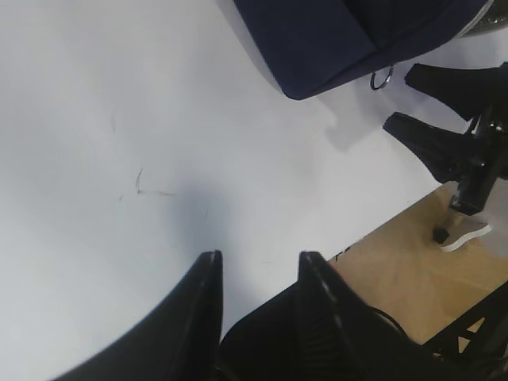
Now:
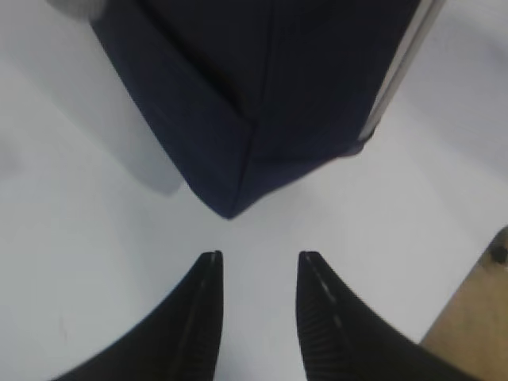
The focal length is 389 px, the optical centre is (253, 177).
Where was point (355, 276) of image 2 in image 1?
[344, 167]
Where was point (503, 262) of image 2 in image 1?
[441, 240]
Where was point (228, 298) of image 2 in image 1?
[243, 149]
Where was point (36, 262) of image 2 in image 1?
[101, 67]
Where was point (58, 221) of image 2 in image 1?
[125, 40]
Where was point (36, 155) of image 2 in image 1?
out of view
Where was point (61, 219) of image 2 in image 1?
[127, 39]
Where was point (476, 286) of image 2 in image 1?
[411, 253]
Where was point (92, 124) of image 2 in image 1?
out of view
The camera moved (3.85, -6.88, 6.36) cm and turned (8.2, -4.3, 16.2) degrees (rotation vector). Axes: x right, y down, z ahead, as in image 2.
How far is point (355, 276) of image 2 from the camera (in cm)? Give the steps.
Match in image 1: (344, 167)
Lens distortion: small
Corrected for the turn = (344, 167) rotated by (-8.2, 4.3, -16.2) degrees = (377, 193)
Parallax in y = 193 − 276 = -83 px
Pixels from centre = 193 − 177 = 16 px
Depth = (focal length × move down − pixels from centre × move ahead) / parallax = (389 × (-6.88) − 16 × 6.36) / (-83) = (-2676.32 − 101.76) / (-83) = -2778.08 / (-83) = 33.5 cm
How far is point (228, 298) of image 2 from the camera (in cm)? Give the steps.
Match in image 1: (243, 149)
Lens distortion: small
Corrected for the turn = (243, 149) rotated by (-8.2, 4.3, -16.2) degrees = (272, 204)
Parallax in y = 204 − 298 = -94 px
Pixels from centre = 204 − 177 = 27 px
Depth = (focal length × move down − pixels from centre × move ahead) / parallax = (389 × (-6.88) − 27 × 6.36) / (-94) = (-2676.32 − 171.72) / (-94) = -2848.04 / (-94) = 30.3 cm
